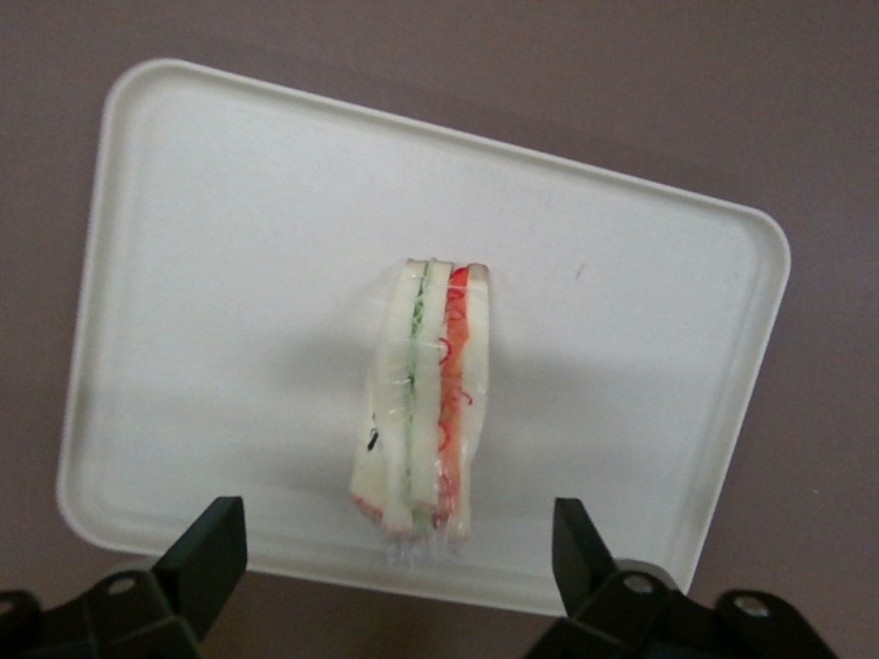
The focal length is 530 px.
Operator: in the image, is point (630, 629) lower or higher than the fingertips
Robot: lower
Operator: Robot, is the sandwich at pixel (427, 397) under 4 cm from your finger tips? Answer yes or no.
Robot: no
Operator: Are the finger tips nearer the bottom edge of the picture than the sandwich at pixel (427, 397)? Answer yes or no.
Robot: yes
